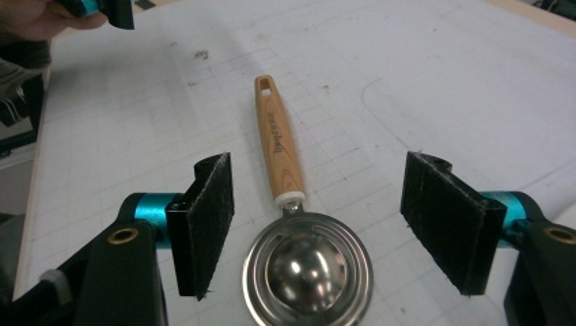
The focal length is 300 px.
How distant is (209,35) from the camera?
36.7cm

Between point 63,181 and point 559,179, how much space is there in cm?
36.1

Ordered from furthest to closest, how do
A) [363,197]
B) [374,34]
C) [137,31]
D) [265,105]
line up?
[137,31], [374,34], [265,105], [363,197]

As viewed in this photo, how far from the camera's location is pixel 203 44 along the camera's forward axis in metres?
0.355

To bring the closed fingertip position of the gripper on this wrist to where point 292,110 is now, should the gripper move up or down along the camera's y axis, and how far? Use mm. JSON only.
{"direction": "up", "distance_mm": 52}

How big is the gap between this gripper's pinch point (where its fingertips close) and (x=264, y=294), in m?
0.084

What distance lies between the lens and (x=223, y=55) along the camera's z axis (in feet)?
1.099

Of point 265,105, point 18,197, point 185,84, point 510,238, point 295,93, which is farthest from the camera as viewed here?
point 18,197

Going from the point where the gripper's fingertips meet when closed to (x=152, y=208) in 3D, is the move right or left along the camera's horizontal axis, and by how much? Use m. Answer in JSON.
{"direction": "left", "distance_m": 0.043}

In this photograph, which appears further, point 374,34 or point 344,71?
point 374,34

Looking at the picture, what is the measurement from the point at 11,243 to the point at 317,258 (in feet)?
1.083

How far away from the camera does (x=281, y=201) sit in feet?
0.618

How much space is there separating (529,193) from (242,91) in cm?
23.9

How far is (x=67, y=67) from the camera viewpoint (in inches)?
13.93

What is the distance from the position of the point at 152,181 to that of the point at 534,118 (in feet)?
0.982

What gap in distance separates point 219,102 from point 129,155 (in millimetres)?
91

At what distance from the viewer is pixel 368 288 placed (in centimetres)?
15.9

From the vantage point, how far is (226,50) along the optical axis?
0.340 metres

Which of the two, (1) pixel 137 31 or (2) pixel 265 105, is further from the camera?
(1) pixel 137 31

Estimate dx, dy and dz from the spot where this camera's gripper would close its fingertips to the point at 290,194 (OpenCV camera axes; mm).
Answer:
(-8, 14, 74)

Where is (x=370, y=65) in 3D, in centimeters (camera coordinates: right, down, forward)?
(8.1, -9.6, 29.3)

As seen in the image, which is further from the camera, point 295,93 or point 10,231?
point 10,231

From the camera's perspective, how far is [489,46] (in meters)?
0.294

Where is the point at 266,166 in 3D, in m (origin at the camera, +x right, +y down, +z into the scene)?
(-0.015, 0.003, 0.206)

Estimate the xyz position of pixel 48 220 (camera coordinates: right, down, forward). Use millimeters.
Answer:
(-174, 42, 212)

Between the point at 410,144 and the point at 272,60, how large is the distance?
0.568 ft

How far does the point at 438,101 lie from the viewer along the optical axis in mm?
251
